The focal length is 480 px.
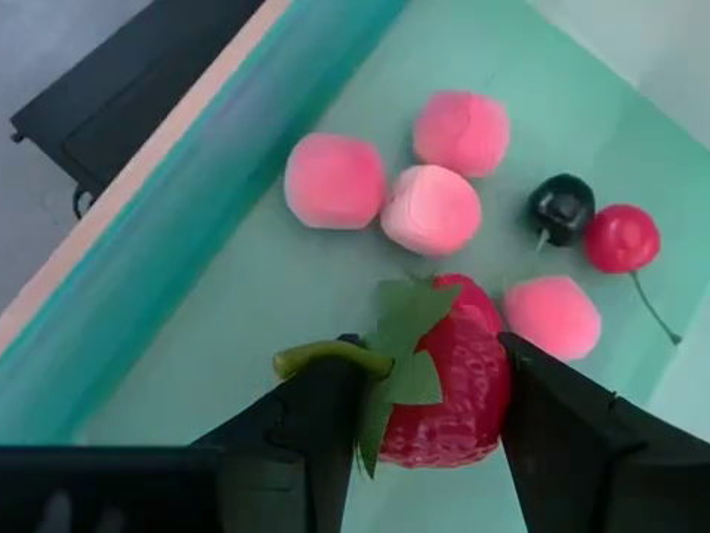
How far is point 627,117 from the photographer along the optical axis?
7.27 inches

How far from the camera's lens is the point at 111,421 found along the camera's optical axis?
14.9 centimetres

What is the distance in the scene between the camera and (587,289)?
17.5 centimetres

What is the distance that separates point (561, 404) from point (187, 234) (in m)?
0.106

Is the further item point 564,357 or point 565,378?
point 564,357

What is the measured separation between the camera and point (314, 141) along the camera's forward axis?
14.0 cm

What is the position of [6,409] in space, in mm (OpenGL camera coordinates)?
(-74, -31, -106)

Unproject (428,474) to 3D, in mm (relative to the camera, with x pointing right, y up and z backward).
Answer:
(25, -71, -161)

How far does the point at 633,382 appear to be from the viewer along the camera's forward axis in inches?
6.89

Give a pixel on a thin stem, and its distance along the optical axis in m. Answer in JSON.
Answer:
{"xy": [653, 308], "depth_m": 0.179}

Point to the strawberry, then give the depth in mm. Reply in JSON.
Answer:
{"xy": [453, 388], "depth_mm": 85}

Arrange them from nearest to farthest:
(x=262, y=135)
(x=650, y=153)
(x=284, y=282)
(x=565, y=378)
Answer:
(x=565, y=378) < (x=262, y=135) < (x=284, y=282) < (x=650, y=153)

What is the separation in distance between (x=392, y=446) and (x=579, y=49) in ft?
0.572

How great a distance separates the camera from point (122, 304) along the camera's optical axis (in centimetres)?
12.5

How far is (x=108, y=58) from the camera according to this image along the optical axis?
0.493 m

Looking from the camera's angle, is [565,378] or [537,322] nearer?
[565,378]

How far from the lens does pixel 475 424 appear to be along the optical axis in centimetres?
8.4

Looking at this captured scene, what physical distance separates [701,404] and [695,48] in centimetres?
13.6

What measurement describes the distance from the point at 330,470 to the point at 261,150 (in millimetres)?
99
